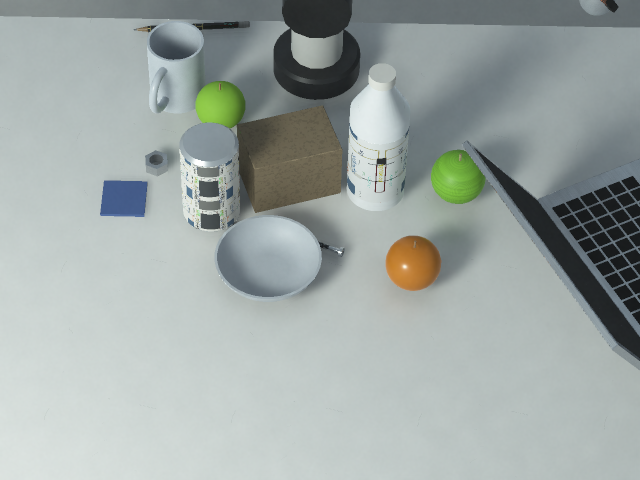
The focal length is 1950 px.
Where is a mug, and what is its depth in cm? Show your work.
Position in the image: (175, 67)
Edges: (174, 21), (178, 112)
Span in the image = √((178 − 174)² + (112 − 21)²) = 91 px
Real span ≈ 10.9 cm
Depth = focal length × real span ÷ span in the image = 1950 × 10.9 ÷ 91 = 233.6 cm
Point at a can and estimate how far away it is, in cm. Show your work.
Position in the image: (210, 176)
Edges: (181, 177), (239, 176)
Span in the image = √((239 − 181)² + (177 − 176)²) = 58 px
Real span ≈ 6.5 cm
Depth = focal length × real span ÷ span in the image = 1950 × 6.5 ÷ 58 = 218.5 cm
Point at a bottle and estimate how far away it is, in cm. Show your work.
Position in the image: (378, 142)
Edges: (349, 135), (407, 138)
Span in the image = √((407 − 349)² + (138 − 135)²) = 58 px
Real span ≈ 6.5 cm
Depth = focal length × real span ÷ span in the image = 1950 × 6.5 ÷ 58 = 218.5 cm
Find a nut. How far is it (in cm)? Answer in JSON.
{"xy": [156, 158], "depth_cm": 230.0}
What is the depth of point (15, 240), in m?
2.23
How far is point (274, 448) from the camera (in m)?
2.06
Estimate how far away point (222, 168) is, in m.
2.15
